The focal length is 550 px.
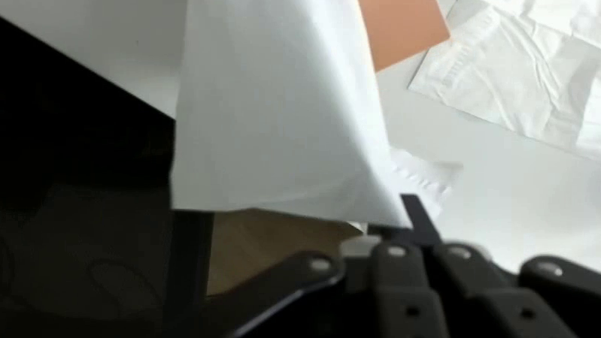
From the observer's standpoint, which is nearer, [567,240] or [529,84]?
[529,84]

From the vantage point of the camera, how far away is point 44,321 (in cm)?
57.0

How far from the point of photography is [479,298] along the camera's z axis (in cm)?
10.4

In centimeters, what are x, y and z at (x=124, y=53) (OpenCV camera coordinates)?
(-15.5, -10.2, 48.7)

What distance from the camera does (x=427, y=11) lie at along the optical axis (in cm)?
33.5

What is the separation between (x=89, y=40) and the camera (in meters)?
0.48

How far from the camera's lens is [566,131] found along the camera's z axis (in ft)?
1.71

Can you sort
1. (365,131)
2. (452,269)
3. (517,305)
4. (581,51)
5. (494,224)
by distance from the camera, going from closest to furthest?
(517,305) → (452,269) → (365,131) → (581,51) → (494,224)

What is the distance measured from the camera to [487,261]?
0.414 ft

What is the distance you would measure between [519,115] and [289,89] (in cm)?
41.5

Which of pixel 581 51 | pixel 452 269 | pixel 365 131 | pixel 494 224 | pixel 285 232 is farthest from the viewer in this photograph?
pixel 285 232

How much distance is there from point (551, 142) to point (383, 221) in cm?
44.1

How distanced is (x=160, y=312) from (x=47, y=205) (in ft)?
0.62

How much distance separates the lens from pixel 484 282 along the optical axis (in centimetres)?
11.5

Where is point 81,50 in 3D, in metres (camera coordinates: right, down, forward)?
(-0.193, -0.105, 0.487)

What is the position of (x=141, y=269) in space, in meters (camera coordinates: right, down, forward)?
(-0.174, 0.110, 0.601)

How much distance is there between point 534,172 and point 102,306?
46.8 centimetres

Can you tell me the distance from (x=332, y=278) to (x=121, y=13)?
41.1 cm

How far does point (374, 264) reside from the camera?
0.403 ft

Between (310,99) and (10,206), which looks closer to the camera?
(310,99)

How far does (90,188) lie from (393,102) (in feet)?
1.20

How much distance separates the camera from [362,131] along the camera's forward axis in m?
0.15

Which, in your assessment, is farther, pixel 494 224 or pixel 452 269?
pixel 494 224
